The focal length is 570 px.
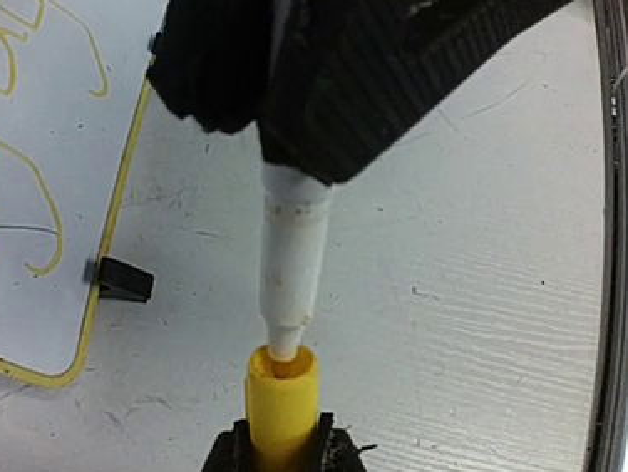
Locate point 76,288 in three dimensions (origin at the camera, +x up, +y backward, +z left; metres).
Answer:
(-0.028, -0.261, 0.115)

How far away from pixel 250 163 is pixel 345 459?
0.882ft

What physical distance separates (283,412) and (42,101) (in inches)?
9.40

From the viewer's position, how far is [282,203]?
2.51 inches

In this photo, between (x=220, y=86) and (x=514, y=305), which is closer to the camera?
(x=220, y=86)

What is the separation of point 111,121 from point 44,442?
177 millimetres

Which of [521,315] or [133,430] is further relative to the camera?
[521,315]

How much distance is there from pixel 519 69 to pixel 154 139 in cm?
26.4

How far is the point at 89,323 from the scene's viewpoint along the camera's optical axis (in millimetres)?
263

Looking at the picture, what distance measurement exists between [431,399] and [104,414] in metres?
0.16

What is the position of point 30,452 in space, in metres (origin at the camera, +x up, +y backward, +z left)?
(-0.113, -0.251, 0.139)

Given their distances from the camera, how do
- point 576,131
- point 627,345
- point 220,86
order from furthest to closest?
1. point 576,131
2. point 627,345
3. point 220,86

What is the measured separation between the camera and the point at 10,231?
0.758 ft

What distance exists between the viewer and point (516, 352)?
0.29 m

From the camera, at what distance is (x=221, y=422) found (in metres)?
0.27

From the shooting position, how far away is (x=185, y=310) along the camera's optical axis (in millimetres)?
293

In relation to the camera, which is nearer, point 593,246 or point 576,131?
point 593,246

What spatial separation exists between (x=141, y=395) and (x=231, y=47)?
0.812 ft

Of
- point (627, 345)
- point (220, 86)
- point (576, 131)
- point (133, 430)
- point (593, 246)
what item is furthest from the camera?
point (576, 131)

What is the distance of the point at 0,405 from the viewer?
10.22 inches

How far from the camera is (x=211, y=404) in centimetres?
27.2

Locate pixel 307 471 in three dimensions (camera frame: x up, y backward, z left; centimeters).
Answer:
(-3.7, -8.5, 0.1)

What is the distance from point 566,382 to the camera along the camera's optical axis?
286 mm
